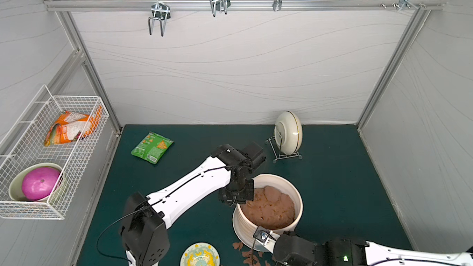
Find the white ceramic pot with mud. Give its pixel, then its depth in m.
(276, 205), 0.846 m
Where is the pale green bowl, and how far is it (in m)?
(15, 192), 0.584 m
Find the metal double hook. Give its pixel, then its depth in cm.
(161, 10), 79.8 cm
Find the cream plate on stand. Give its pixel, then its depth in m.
(288, 128), 0.989 m
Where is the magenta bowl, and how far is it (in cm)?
(37, 184), 57.9 cm
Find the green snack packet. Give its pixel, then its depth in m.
(154, 146), 1.121 m
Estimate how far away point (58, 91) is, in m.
0.789
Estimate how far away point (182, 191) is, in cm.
50.4
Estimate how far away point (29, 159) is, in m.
0.680
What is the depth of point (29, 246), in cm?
71.4
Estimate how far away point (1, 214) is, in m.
0.591
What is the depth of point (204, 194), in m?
0.545
